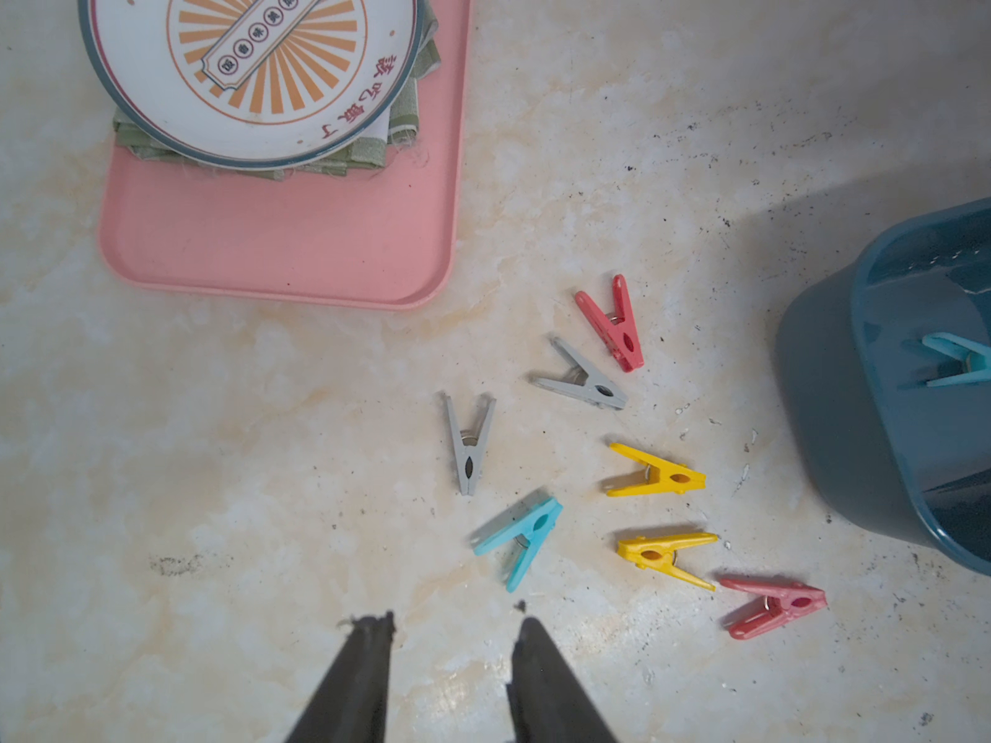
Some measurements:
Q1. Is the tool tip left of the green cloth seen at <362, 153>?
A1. No.

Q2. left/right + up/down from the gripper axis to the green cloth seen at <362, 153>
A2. Left by 0.045 meters and up by 0.095 meters.

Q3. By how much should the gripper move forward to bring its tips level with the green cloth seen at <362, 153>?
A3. Approximately 0.231 meters.

